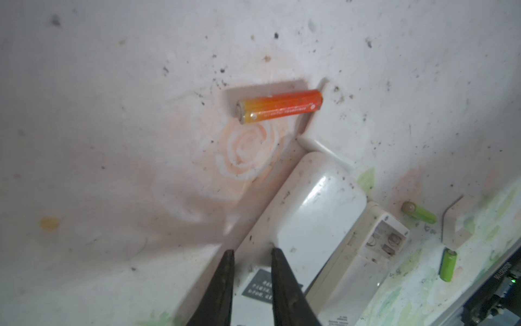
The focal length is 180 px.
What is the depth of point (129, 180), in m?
0.079
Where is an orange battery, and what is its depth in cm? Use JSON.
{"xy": [279, 106], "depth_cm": 8.4}
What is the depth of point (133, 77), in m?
0.070
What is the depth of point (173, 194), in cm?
8.7
